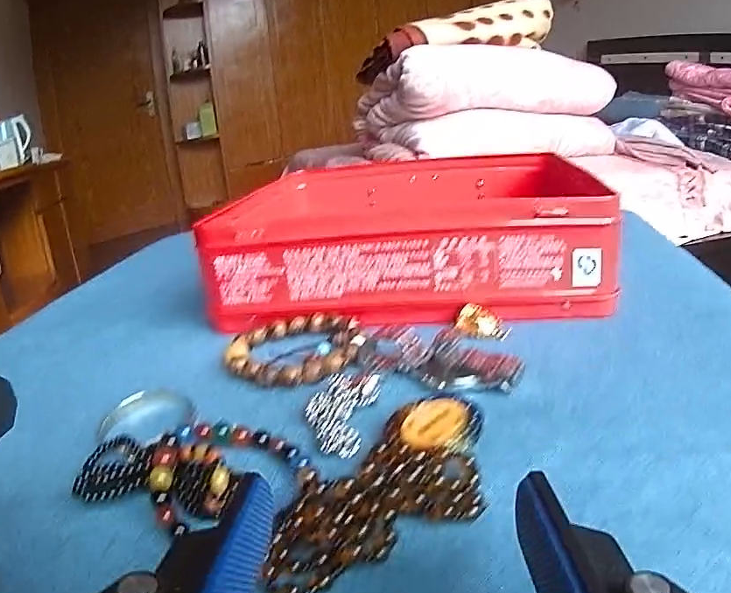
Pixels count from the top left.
Comparing the spot at (418, 520) and the red tin at pixel (408, 240), the smaller distance from the camera belongs to the spot at (418, 520).
The range from the camera to the spot at (61, 127) is 3416 mm.
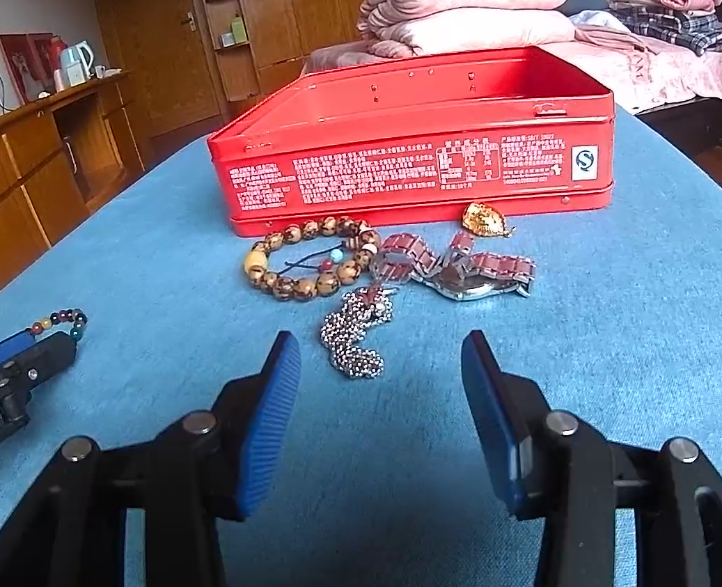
Comparing the spot at (214, 53) and the open red tin at pixel (416, 159), the smaller distance from the camera belongs to the open red tin at pixel (416, 159).
The range from the camera to the gold pendant at pixel (485, 221) is 220 mm.
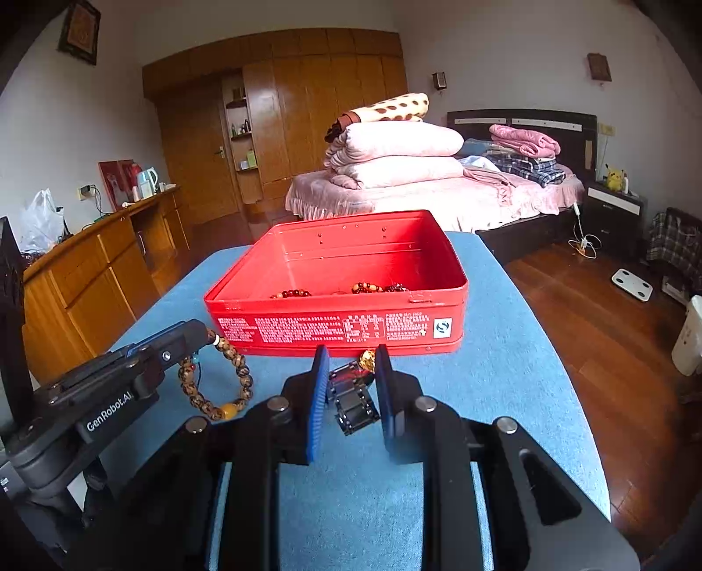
Comparing the spot at (373, 99) and the metal watch at pixel (353, 402), the smaller distance from the camera belongs to the metal watch at pixel (353, 402).
The range from the camera to the spot at (190, 460) is 49 mm.
